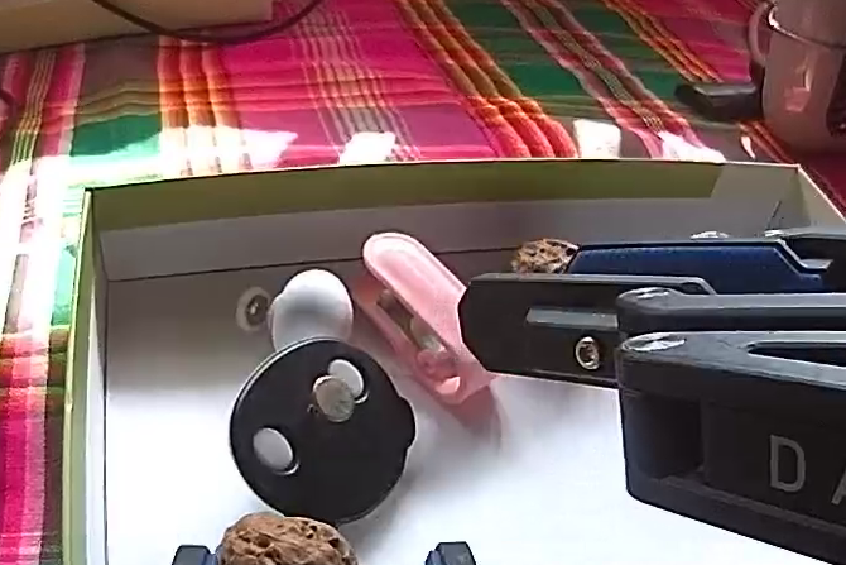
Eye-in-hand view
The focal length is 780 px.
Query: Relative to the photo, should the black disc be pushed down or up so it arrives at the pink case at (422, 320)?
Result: up
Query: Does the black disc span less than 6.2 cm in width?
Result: yes
